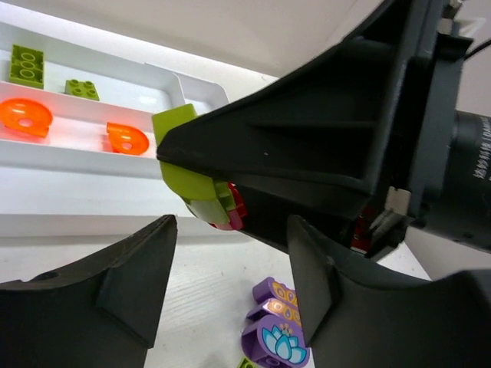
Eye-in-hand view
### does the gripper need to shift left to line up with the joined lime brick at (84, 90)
Yep.

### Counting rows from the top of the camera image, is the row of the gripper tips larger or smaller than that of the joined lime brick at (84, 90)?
Larger.

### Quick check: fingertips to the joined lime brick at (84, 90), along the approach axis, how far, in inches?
10 inches.

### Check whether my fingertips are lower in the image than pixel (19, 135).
Yep.

